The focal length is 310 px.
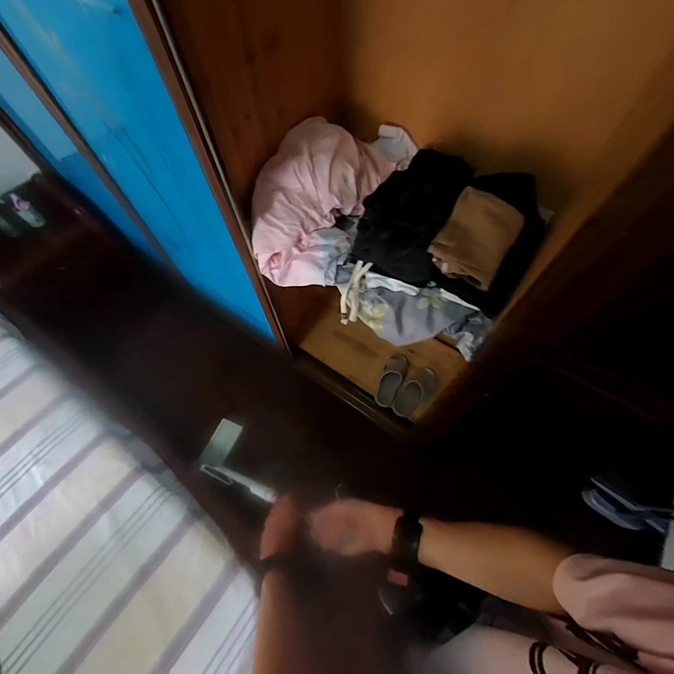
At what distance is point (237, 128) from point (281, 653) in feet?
3.380

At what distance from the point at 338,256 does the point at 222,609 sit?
1.073 meters

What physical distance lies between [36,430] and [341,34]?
5.317 ft

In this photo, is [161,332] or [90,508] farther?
[161,332]

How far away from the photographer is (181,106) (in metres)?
0.593

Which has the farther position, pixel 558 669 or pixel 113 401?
pixel 113 401

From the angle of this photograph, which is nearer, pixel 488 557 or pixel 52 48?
pixel 488 557

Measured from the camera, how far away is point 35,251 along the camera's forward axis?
1.636 metres

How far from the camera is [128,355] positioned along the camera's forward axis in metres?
2.006

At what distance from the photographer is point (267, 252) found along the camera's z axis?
0.908 meters

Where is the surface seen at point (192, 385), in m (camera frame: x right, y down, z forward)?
(-1.029, 0.347, 2.223)

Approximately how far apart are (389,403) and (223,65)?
1312mm

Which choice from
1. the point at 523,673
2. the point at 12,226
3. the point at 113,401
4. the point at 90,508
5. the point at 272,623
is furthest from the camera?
the point at 113,401

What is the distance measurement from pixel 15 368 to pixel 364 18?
177.7cm

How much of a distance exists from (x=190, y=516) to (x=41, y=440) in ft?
1.970

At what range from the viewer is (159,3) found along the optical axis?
0.473 metres

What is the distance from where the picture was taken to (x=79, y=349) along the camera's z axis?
185.2 centimetres

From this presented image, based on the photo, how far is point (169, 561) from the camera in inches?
37.34

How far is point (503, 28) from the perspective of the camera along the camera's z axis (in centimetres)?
67.0

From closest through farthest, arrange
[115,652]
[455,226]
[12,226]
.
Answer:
[455,226]
[115,652]
[12,226]

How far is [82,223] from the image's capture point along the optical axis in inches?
67.52

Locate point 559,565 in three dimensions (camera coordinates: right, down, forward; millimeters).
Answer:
(245, 252, 345)

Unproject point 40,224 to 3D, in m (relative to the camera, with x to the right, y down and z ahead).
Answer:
(-1.527, -0.579, 1.615)
